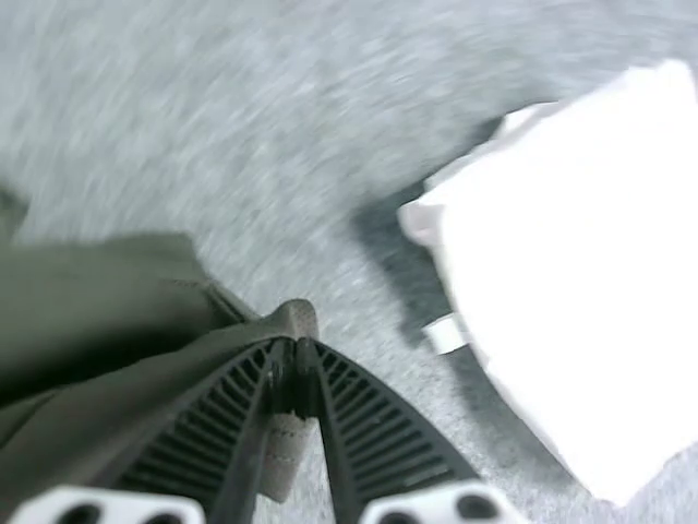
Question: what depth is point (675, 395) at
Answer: 21.0 cm

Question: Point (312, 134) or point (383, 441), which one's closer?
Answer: point (383, 441)

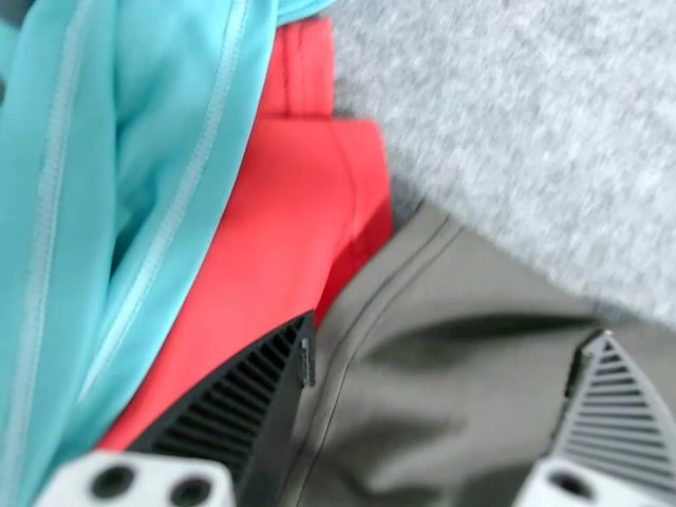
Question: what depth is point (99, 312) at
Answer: 14.8 cm

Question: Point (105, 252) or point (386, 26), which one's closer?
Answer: point (105, 252)

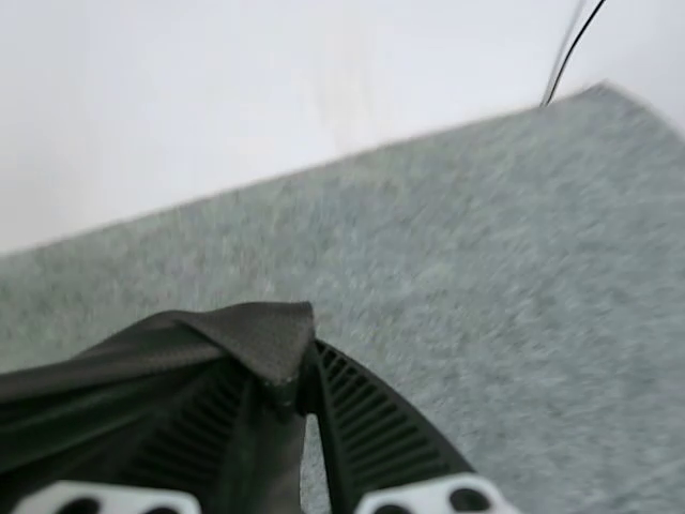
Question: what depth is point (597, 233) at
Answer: 33.2 cm

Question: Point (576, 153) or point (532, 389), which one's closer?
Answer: point (532, 389)

